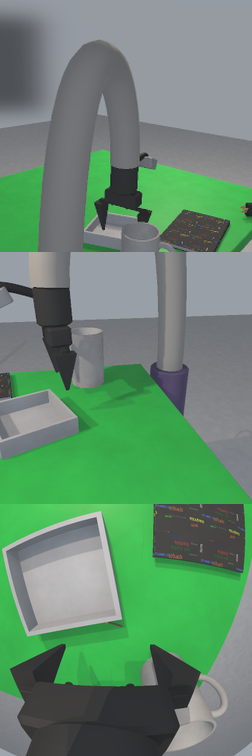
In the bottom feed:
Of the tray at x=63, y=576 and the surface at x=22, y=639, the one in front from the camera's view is the tray at x=63, y=576.
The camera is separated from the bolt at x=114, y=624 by 18.8cm.
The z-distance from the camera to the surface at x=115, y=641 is 20.2cm.
